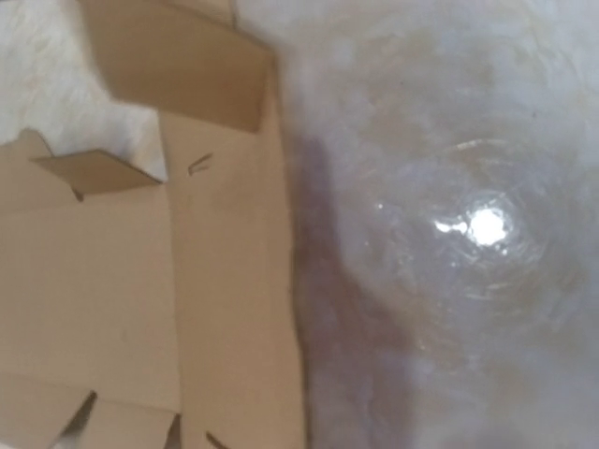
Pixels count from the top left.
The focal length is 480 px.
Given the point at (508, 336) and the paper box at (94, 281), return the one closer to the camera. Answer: the point at (508, 336)
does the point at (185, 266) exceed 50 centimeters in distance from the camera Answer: no
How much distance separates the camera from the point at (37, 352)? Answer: 26.1 centimeters
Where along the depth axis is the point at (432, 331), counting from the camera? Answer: 18.7 centimeters
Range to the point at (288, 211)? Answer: 22.4 centimeters
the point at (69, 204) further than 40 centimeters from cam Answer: no
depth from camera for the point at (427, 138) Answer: 20.7 centimeters
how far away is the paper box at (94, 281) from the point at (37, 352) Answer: 6.4 centimeters
